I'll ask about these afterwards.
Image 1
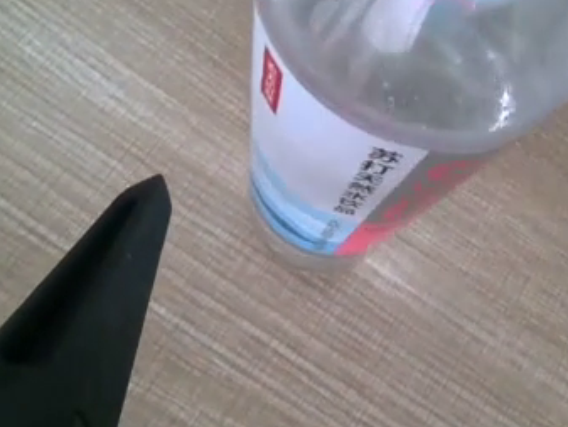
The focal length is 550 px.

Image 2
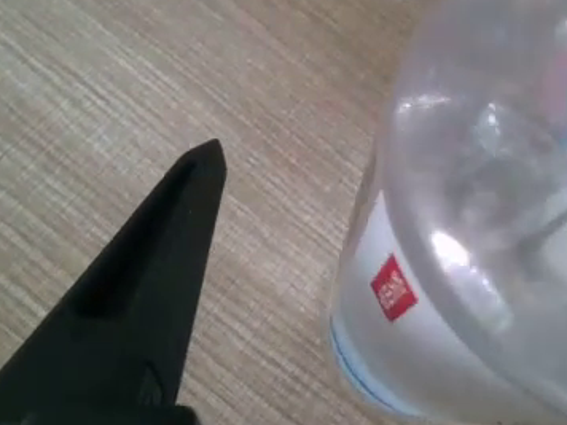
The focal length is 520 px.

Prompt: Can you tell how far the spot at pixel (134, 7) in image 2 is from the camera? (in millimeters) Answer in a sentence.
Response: I'd say 231 millimetres.

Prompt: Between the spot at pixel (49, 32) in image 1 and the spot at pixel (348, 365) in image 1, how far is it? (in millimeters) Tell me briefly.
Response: Estimated: 187 millimetres.

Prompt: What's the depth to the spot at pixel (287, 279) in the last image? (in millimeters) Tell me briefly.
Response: Somewhere near 204 millimetres.

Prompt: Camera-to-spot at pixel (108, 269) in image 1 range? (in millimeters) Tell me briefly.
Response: 94 millimetres from the camera.

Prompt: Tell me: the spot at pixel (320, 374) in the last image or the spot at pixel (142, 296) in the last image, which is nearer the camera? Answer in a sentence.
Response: That's the spot at pixel (142, 296) in the last image.

